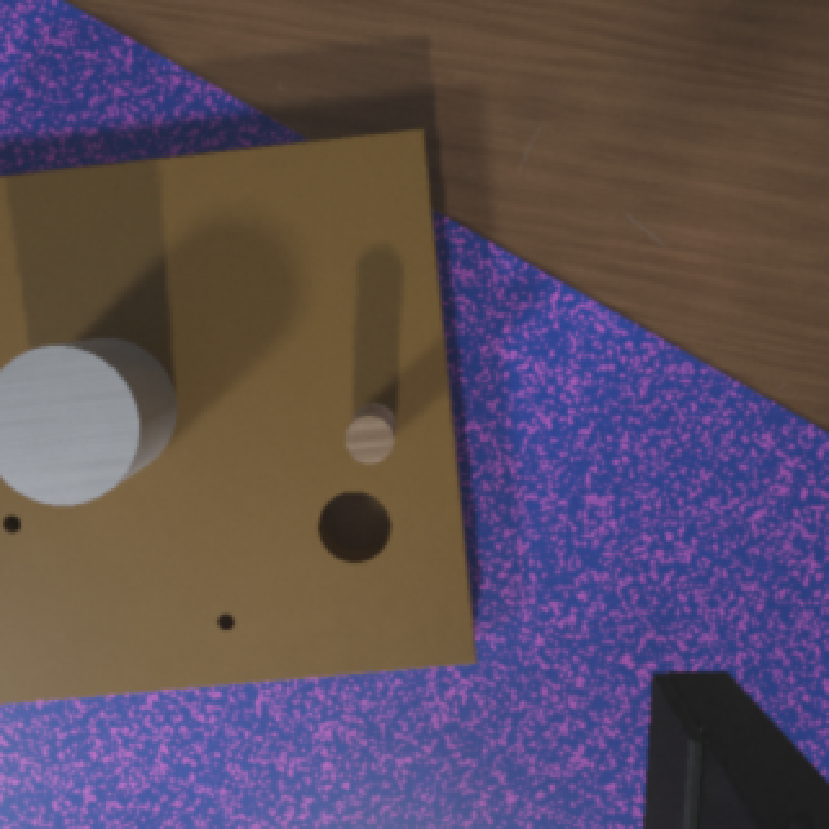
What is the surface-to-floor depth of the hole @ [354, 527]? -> 0.010 metres
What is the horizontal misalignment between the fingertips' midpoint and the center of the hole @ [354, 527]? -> 0.004 metres
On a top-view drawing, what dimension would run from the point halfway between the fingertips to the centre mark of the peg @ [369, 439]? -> 0.028 metres
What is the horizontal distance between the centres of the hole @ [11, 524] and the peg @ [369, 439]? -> 0.088 metres
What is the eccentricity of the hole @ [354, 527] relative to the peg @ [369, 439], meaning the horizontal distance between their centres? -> 0.024 metres
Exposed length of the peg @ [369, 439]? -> 0.020 metres
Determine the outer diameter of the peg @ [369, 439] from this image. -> 0.010 metres
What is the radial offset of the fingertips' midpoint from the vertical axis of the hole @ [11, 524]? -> 0.081 metres
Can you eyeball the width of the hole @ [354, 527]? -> 0.017 metres
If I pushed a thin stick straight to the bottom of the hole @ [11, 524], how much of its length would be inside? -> 0.007 metres
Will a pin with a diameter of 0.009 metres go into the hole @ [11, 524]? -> no
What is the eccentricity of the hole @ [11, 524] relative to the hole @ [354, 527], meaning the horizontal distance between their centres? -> 0.080 metres
